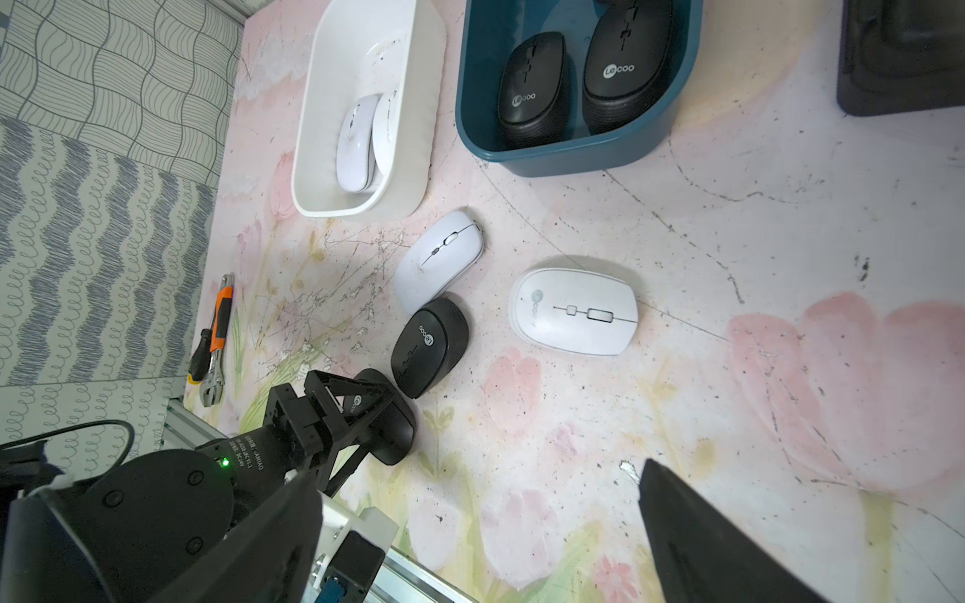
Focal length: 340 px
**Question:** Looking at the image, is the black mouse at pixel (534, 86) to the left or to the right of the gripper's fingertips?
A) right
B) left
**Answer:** A)

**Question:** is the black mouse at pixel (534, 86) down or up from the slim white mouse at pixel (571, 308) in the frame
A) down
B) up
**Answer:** B)

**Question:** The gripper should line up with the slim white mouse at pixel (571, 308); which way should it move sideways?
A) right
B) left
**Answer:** A)

